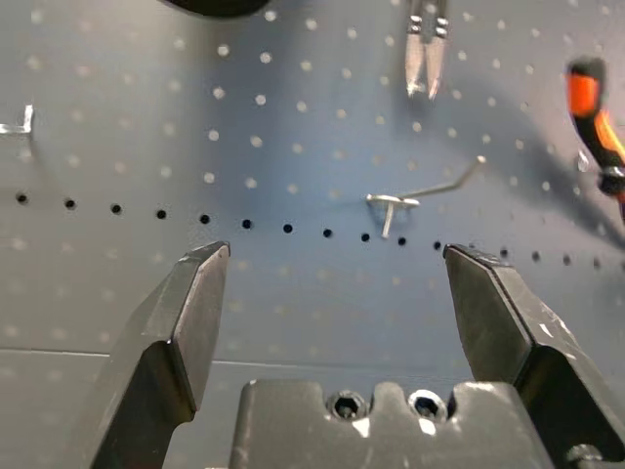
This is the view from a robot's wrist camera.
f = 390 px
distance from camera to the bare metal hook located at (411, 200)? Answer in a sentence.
The bare metal hook located at (411, 200) sits 9.7 in from the camera.
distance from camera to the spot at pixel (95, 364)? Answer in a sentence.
The spot at pixel (95, 364) sits 8.7 in from the camera.
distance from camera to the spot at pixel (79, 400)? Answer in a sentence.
The spot at pixel (79, 400) sits 8.7 in from the camera.
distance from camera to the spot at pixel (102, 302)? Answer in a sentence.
The spot at pixel (102, 302) sits 8.7 in from the camera.
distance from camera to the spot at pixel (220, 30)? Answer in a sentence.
The spot at pixel (220, 30) sits 8.7 in from the camera.
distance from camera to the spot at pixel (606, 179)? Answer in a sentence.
The spot at pixel (606, 179) sits 10.1 in from the camera.
